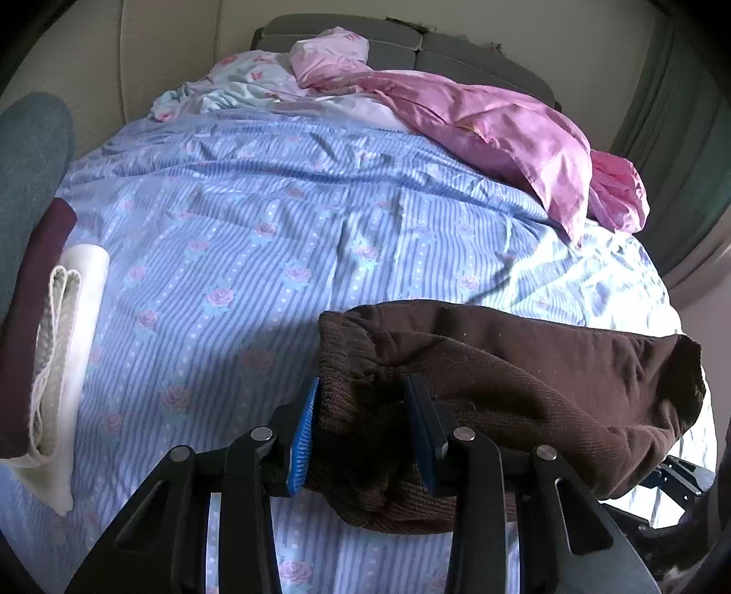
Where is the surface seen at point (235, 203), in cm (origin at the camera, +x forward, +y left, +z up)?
(26.5, 13.5, 11.5)

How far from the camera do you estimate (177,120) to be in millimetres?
428

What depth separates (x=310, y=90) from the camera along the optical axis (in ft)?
1.688

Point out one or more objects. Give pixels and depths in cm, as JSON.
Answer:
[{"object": "brown pants", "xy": [526, 379], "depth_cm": 12.4}, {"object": "striped bedsheet", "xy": [238, 238], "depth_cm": 24.2}]

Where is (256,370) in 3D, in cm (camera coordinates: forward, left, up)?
(17.8, 7.2, -4.1)

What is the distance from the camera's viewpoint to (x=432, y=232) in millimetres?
284

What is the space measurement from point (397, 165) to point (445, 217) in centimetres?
10.4

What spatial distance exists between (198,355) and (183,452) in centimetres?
12.8

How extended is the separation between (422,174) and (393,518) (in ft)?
1.206

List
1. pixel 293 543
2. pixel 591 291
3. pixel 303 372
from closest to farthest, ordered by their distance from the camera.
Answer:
pixel 293 543, pixel 303 372, pixel 591 291

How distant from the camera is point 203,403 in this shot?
159mm

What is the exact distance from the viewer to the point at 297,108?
1.415 feet

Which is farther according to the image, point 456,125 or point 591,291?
point 456,125

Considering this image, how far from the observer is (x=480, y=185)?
13.76 inches

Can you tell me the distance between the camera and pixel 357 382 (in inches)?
5.13

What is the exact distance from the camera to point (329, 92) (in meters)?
0.483

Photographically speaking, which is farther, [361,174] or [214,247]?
[361,174]

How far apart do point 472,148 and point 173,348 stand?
19.04 inches
